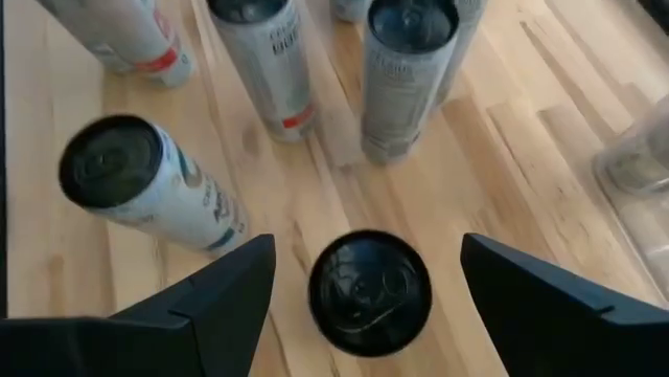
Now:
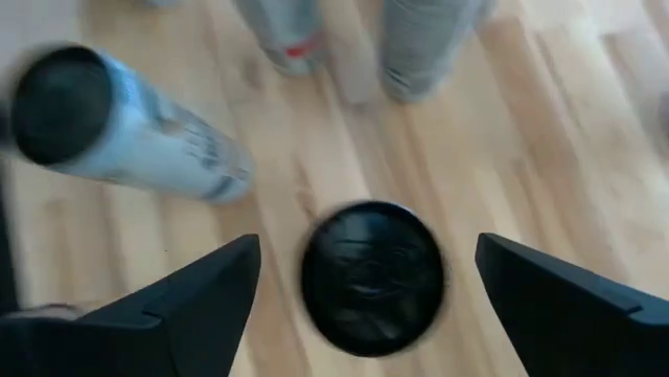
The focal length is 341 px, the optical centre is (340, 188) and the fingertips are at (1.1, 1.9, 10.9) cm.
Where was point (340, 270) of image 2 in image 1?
[342, 287]
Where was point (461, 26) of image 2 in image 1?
[426, 103]
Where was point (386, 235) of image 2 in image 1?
[381, 258]
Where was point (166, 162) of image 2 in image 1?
[187, 211]
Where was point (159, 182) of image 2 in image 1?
[175, 230]
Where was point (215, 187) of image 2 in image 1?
[219, 237]
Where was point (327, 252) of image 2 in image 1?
[331, 272]
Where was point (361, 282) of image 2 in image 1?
[361, 296]
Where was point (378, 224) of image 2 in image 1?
[374, 249]
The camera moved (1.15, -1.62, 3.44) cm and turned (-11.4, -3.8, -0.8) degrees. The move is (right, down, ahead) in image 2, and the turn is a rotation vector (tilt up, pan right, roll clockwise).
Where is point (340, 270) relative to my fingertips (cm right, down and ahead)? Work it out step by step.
Match in image 1: (342, 287)
Lens distortion: small
Without the rotation = (342, 287) rotated by (11.4, 3.8, 0.8) degrees = (363, 217)
Parallax in y = 217 − 270 = -53 px
Pixels from centre = 217 − 188 = 29 px
Depth = (focal length × move down − pixels from centre × move ahead) ÷ parallax = (341 × (-1.62) − 29 × 3.44) ÷ (-53) = (-552.42 − 99.76) ÷ (-53) = -652.18 ÷ (-53) = 12.3 cm
Right of the camera = (x − centre x) × depth ÷ focal length = (340 − 340) × 12.3 ÷ 341 = 0.0 cm
Down from the camera = (y − centre y) × depth ÷ focal length = (270 − 188) × 12.3 ÷ 341 = 3.0 cm
From the fingertips = (right, down, depth) − fingertips = (0.0, 3.0, 12.3) − (1.1, 1.9, 10.9) = (-1.1, 1.1, 1.4) cm
If I closed now, would that point be between the fingertips? maybe
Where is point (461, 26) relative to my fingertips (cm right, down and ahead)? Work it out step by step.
Match in image 1: (426, 103)
Lens distortion: small
Without the rotation = (426, 103) rotated by (11.4, 3.8, 0.8) degrees = (460, 25)
Parallax in x = 460 − 461 = -1 px, too small to triangulate
Depth by eye ≈ 19.3 cm
Right of the camera = (x − centre x) × depth ÷ focal length = (461 − 340) × 19.3 ÷ 341 = 6.8 cm
Down from the camera = (y − centre y) × depth ÷ focal length = (26 − 188) × 19.3 ÷ 341 = -9.2 cm
From the fingertips = (right, down, depth) − fingertips = (6.8, -9.2, 19.3) − (1.1, 1.9, 10.9) = (5.7, -11.1, 8.4) cm
If I closed now, would that point be between the fingertips? no
